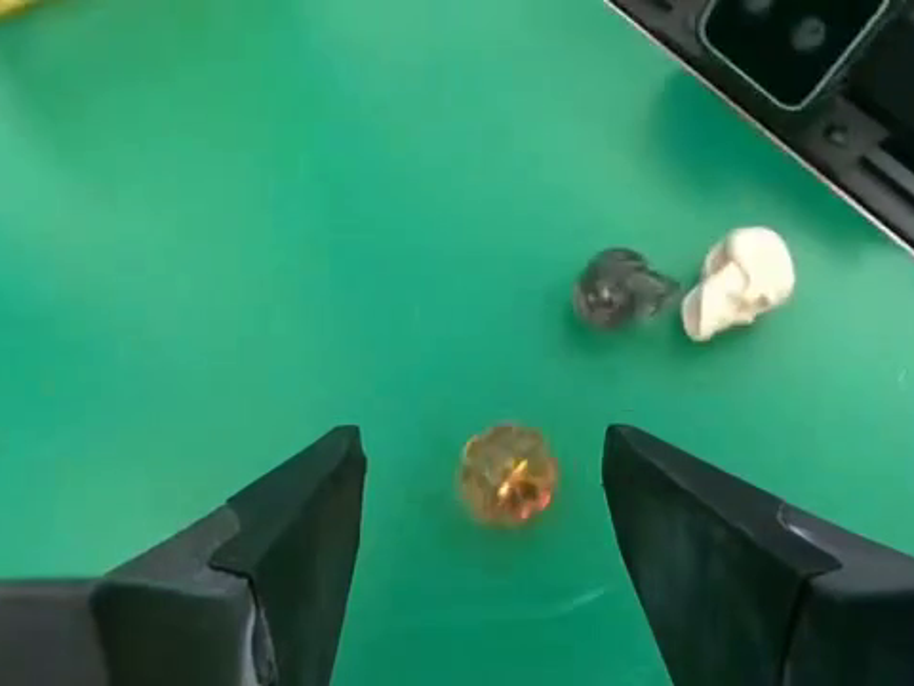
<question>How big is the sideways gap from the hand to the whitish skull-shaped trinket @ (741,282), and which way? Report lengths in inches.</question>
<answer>right: 2.8 inches</answer>
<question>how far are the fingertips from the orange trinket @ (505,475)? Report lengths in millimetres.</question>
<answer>36 millimetres</answer>
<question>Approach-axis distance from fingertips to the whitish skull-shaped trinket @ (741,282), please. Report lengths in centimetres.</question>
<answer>5.9 centimetres</answer>
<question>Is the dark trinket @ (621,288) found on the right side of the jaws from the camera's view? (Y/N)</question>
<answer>Y</answer>
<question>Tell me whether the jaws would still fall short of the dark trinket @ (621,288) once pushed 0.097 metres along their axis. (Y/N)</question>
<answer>N</answer>
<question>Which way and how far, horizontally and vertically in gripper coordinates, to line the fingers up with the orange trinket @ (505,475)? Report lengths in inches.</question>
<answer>right: 0.3 inches, then down: 0.8 inches</answer>
